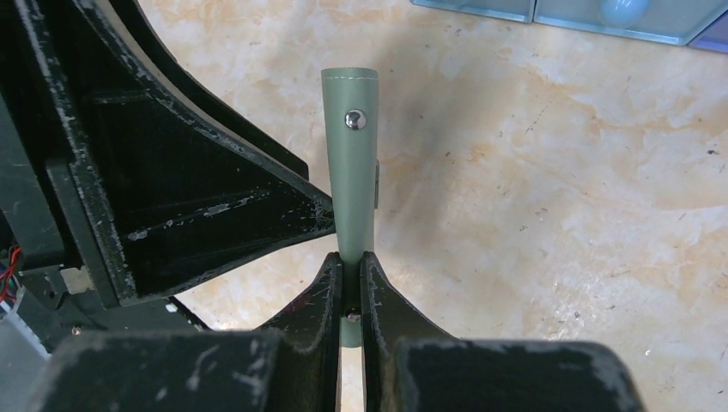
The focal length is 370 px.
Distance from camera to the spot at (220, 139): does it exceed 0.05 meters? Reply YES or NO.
YES
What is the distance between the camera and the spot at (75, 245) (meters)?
0.104 meters
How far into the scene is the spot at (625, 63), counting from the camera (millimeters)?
194 millimeters
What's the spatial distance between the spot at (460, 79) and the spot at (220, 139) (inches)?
6.2 inches
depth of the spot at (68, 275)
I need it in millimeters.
109 millimeters
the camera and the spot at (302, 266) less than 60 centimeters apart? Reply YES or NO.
YES
